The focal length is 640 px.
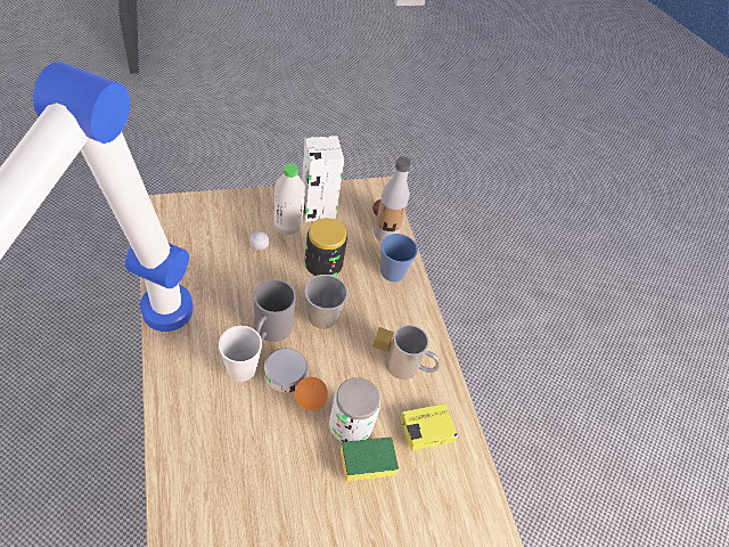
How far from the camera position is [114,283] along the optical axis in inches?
82.28

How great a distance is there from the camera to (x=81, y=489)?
1683 millimetres

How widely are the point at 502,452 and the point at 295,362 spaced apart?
0.934 metres

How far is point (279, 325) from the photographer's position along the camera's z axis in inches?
49.71

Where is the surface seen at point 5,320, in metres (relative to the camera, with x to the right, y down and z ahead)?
(-1.133, 0.149, 1.951)

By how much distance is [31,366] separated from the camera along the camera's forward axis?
6.143ft

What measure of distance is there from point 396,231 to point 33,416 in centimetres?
118.0

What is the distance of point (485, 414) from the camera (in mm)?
1988

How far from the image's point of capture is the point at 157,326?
4.165 feet

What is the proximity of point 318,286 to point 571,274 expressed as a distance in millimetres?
1349

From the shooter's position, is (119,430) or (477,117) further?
(477,117)

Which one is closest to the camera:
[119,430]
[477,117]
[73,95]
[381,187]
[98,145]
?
[73,95]

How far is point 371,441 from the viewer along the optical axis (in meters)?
1.171

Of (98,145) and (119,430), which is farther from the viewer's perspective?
(119,430)

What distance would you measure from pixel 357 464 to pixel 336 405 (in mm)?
114

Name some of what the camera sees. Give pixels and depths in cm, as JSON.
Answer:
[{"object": "sponge", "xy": [369, 458], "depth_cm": 115.1}, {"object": "cup", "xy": [326, 298], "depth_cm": 136.0}, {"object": "mug", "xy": [412, 344], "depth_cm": 130.7}, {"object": "can", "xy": [285, 369], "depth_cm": 123.5}]

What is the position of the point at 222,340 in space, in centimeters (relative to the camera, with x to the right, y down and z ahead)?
(-26.8, 12.6, 119.3)

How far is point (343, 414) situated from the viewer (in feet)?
3.678
